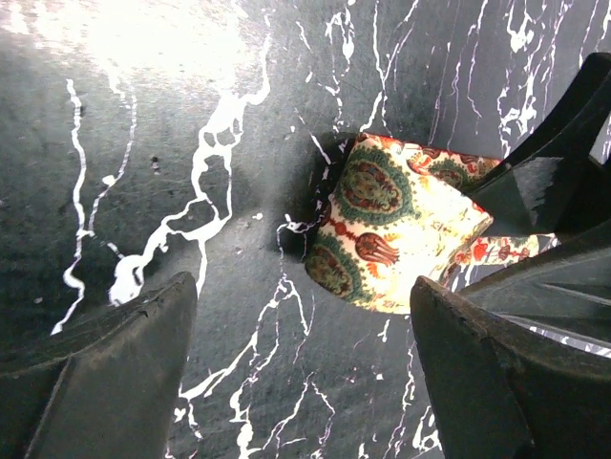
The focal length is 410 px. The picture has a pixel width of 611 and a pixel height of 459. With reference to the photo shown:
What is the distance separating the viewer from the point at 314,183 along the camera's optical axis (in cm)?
18.9

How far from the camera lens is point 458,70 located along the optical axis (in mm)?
224

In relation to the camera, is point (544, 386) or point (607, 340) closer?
point (544, 386)

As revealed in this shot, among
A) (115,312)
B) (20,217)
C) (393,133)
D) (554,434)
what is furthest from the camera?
(393,133)

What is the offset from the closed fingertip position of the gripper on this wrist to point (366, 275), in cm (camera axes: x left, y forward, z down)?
(-2.6, 1.8, 0.0)

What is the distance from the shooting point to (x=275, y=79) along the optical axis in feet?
0.534

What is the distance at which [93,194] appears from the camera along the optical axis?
137 millimetres

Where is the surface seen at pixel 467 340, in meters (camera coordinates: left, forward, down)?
(-0.038, 0.095, 0.026)

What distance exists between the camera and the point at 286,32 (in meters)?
0.160

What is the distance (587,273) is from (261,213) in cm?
14.2

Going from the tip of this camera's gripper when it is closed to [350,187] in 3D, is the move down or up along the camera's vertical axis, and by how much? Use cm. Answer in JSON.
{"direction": "up", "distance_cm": 3.6}

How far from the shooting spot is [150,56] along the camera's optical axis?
0.135 m

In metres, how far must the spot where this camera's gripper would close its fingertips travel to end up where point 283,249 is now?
0.043

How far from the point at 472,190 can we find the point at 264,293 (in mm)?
121

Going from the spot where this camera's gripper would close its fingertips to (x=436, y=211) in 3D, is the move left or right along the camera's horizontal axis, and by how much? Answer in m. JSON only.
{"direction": "right", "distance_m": 0.053}

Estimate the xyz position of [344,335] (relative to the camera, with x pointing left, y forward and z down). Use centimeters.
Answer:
(-2.2, 23.3, 6.0)

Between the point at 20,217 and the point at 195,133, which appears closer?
the point at 20,217

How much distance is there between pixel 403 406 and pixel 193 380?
0.177m

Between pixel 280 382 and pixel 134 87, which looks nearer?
pixel 134 87

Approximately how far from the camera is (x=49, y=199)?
0.130 meters

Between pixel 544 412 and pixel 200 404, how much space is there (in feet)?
0.522

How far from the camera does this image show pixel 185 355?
0.450 ft

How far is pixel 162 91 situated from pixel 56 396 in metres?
0.104

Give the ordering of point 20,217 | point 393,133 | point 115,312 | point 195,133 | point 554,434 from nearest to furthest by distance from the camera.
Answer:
point 554,434 < point 115,312 < point 20,217 < point 195,133 < point 393,133

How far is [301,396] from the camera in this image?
8.97 inches

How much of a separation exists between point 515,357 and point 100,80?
135mm

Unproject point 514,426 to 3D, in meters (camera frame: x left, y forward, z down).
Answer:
(-0.038, 0.074, 0.036)
